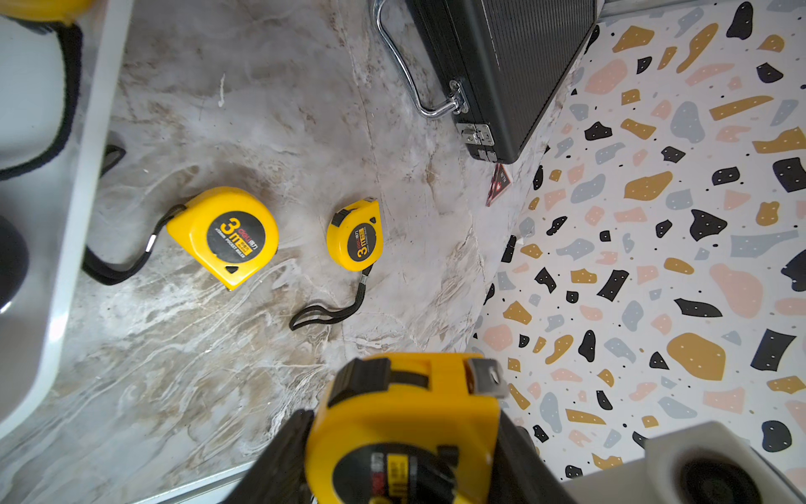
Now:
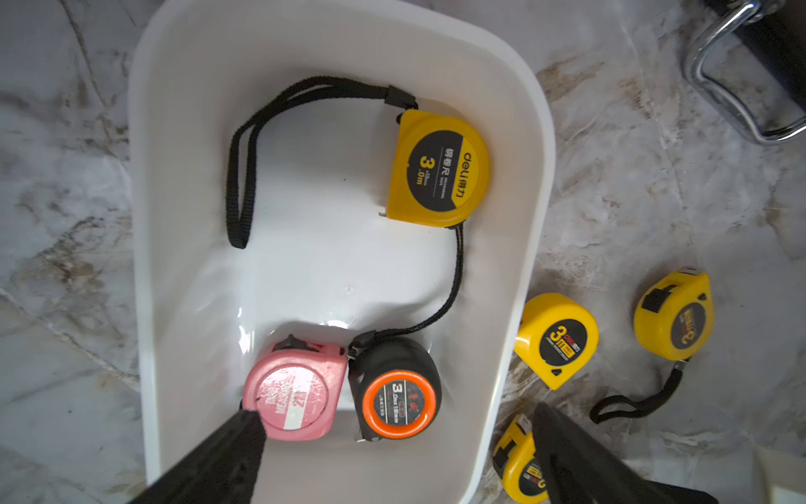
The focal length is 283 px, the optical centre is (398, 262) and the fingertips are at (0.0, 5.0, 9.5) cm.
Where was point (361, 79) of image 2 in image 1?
out of view
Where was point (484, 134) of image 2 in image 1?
out of view
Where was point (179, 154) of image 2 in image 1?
out of view
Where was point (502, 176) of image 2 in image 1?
out of view
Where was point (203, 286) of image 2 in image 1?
out of view
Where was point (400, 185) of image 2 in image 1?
out of view
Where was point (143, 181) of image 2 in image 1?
out of view
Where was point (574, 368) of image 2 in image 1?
[254, 267]
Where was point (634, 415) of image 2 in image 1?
[329, 322]
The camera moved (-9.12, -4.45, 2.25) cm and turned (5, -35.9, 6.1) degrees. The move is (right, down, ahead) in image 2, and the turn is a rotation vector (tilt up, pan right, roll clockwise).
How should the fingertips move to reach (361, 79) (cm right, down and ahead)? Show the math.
Match in image 1: out of view, so can't triangulate
Depth by eye: about 15.4 cm
Right of the camera: about -2.0 cm
Down from the camera: about -9.3 cm
Offset = (right, down, depth) - fingertips = (-2.0, -9.3, 15.4) - (0.0, 5.0, 9.5) = (-2.0, -14.3, 5.9) cm
Between the fingers? no
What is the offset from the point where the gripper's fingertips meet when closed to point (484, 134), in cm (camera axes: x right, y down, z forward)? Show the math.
Match in image 1: out of view, so can't triangulate
Depth by eye: about 15.1 cm
Right of the camera: about 4.6 cm
Down from the camera: about -6.4 cm
Offset = (right, down, depth) - fingertips = (4.6, -6.4, 15.1) - (0.0, 5.0, 9.5) = (4.6, -11.4, 5.6) cm
Between the fingers? no
